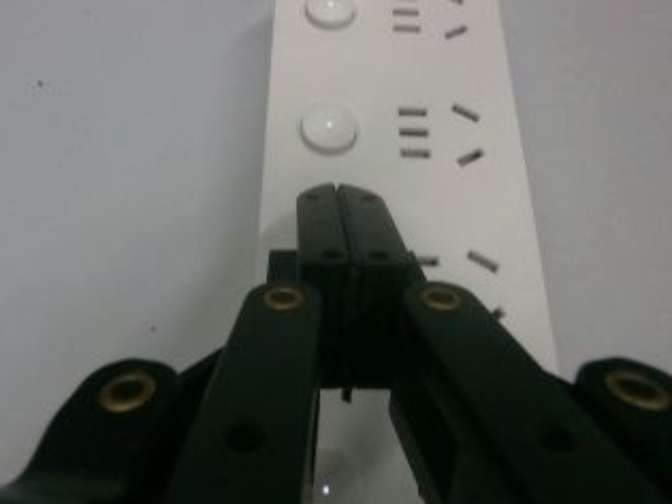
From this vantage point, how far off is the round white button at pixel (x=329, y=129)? 0.121 m
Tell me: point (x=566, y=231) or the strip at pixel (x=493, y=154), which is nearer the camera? the strip at pixel (x=493, y=154)
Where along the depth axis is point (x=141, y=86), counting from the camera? 0.163 m
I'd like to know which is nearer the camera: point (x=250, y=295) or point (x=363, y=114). point (x=250, y=295)
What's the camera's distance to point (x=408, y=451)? 0.078 m
